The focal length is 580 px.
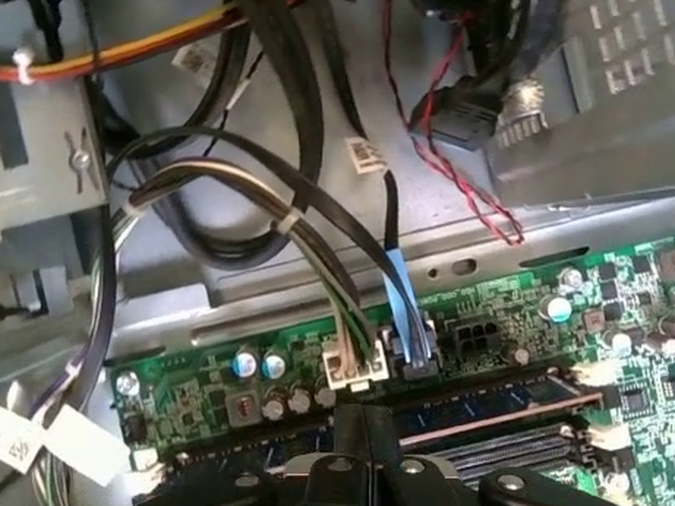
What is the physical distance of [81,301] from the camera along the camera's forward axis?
188mm

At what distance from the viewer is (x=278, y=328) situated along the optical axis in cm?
20.1

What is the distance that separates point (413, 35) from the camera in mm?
209

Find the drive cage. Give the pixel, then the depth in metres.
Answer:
[674,32], 0.091 metres

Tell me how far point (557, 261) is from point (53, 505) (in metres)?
0.194

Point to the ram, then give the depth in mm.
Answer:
(485, 401), 184 mm

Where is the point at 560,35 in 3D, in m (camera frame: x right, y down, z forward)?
(0.048, -0.047, 0.125)

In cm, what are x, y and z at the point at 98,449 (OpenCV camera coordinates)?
(-7.2, 5.9, 17.2)

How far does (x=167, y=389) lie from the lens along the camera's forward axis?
0.200 metres

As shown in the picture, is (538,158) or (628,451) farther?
(628,451)

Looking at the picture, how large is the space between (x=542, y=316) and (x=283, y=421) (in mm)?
95

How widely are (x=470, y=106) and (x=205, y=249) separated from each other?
105mm

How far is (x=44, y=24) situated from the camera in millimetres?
152

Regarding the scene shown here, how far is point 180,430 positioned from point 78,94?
0.116 meters

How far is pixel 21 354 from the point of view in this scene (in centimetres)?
14.5

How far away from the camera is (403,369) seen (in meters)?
0.183

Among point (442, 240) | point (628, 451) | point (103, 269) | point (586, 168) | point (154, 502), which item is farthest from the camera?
point (442, 240)

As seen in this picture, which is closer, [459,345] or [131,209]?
[131,209]

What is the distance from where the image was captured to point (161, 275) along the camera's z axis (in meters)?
0.211
